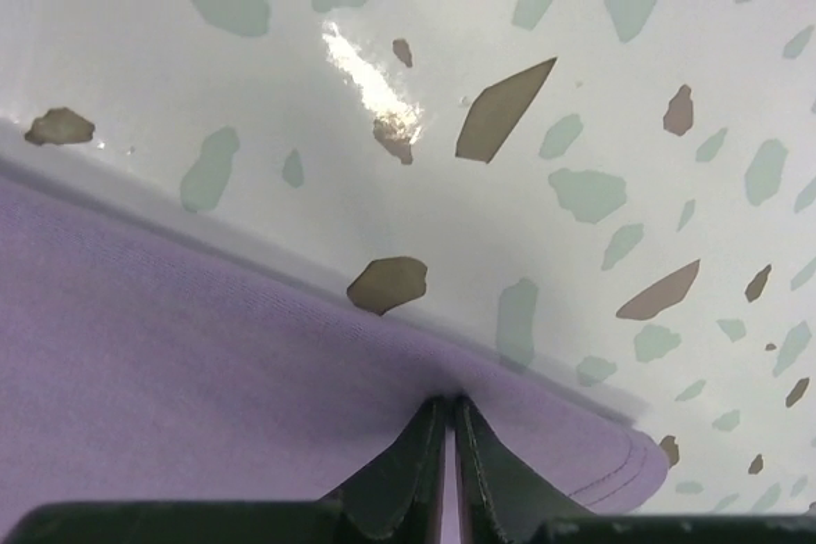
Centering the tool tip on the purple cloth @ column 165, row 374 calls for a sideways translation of 6 cm to the left.
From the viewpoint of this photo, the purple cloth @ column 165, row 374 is 12 cm away.
